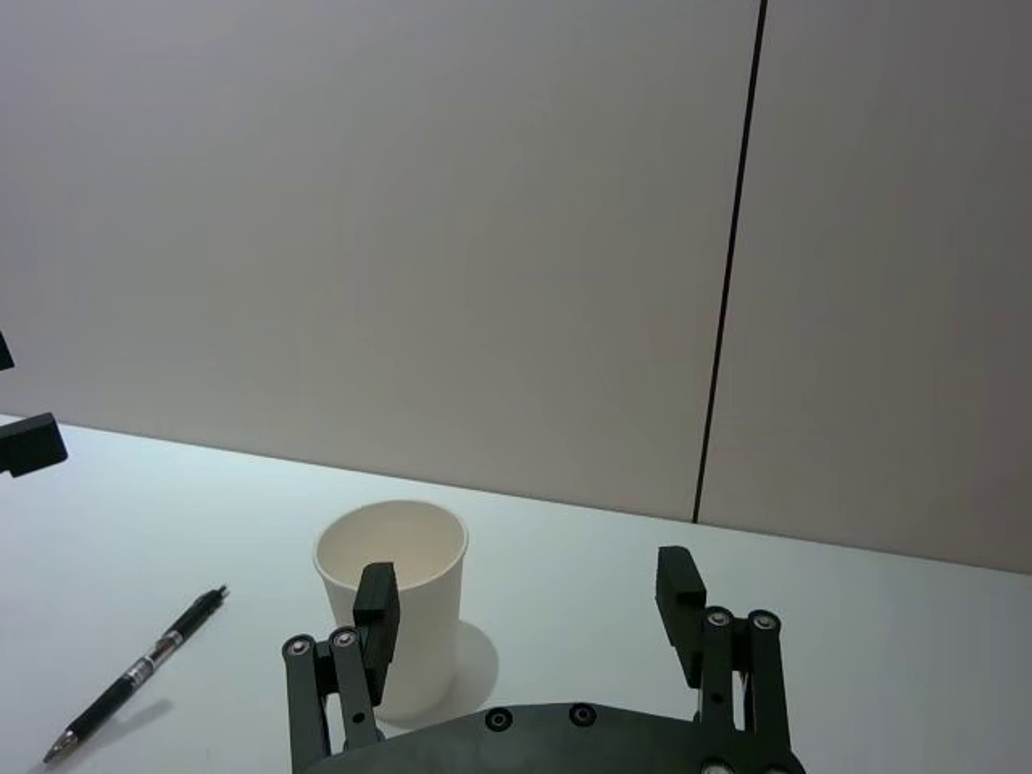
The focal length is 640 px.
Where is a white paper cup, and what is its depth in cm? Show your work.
Pixel: (416, 536)
Edges: (375, 506), (445, 691)
Span in the image = √((445 − 375)² + (691 − 506)²) = 198 px
Actual span ≈ 12.6 cm
Distance = focal length × actual span / span in the image = 640 × 12.6 / 198 = 40.7 cm
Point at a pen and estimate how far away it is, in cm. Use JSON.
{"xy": [210, 600], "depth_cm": 47.4}
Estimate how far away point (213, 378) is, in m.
0.662
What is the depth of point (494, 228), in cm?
51.8
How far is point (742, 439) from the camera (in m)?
0.534
